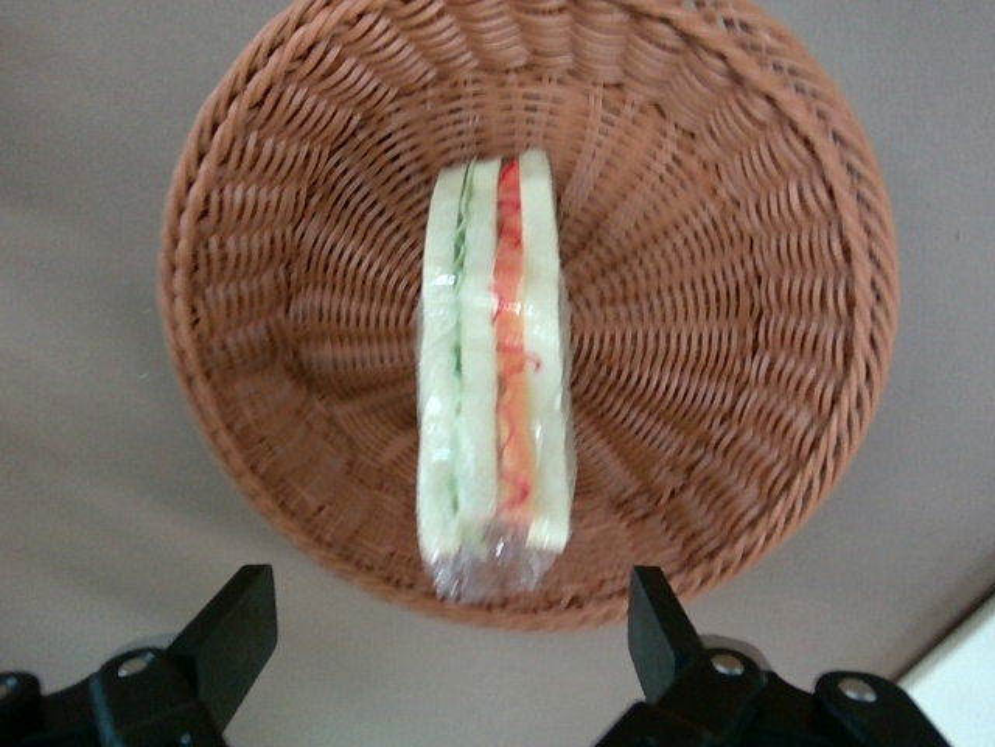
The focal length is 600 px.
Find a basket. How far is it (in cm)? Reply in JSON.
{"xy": [748, 310], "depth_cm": 27.3}
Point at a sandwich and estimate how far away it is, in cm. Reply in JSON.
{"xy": [495, 375], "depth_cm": 20.2}
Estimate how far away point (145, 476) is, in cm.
35.6
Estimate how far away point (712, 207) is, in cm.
25.5
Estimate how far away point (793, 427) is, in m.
0.261
